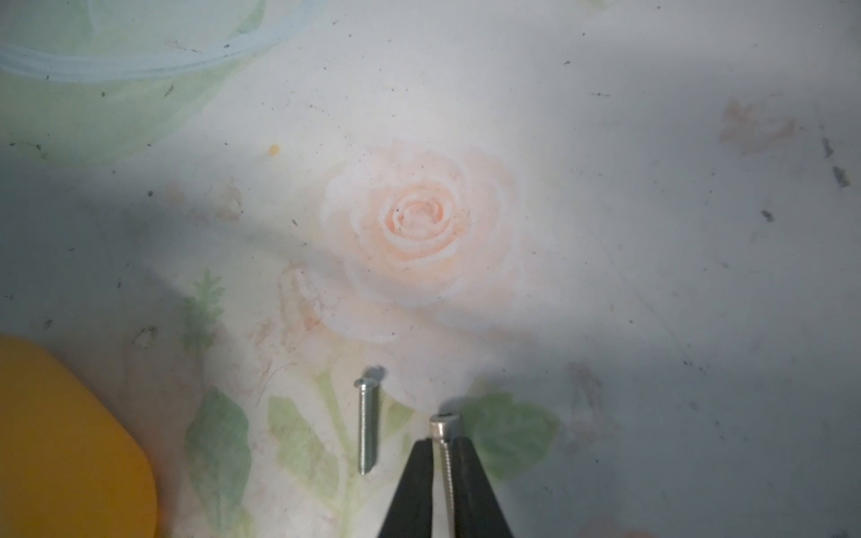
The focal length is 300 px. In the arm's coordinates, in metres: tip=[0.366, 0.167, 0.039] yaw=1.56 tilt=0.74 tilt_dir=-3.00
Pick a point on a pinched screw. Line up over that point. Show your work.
Pinched screw: pixel (446, 425)
Spot straight below the gripper: (445, 435)
Offset right in the image ≈ 0.001 m
Offset up in the image ≈ 0.003 m
Image right, in the arm's axes = (cos(yaw), sin(yaw)) = (cos(1.56), sin(1.56)) = (0.011, 1.000)
Image up, in the arm's axes = (-sin(yaw), cos(yaw)) = (-1.000, 0.011)
Move = offset right · image right + offset up · image up = 0.001 · (0.011, 1.000) + 0.003 · (-1.000, 0.011) = (-0.003, 0.001) m
New position = tip + move = (0.366, 0.167) + (-0.003, 0.001) = (0.363, 0.168) m
Length of the move = √((-0.003)² + 0.001²) = 0.003 m
Lined up before the move (within 0.02 m)? 0.003 < 0.02, so yes
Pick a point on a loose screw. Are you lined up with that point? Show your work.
Loose screw: pixel (366, 423)
Spot straight below the gripper: (445, 435)
Offset right in the image ≈ -0.033 m
Offset up in the image ≈ 0.003 m
Image right, in the arm's axes = (cos(yaw), sin(yaw)) = (cos(1.56), sin(1.56)) = (0.011, 1.000)
Image up, in the arm's axes = (-sin(yaw), cos(yaw)) = (-1.000, 0.011)
Move = offset right · image right + offset up · image up = -0.033 · (0.011, 1.000) + 0.003 · (-1.000, 0.011) = (-0.003, -0.033) m
New position = tip + move = (0.366, 0.167) + (-0.003, -0.033) = (0.363, 0.134) m
Length of the move = √((-0.003)² + (-0.033)²) = 0.033 m
Lined up (within 0.02 m)? 0.033 ≥ 0.02, so no
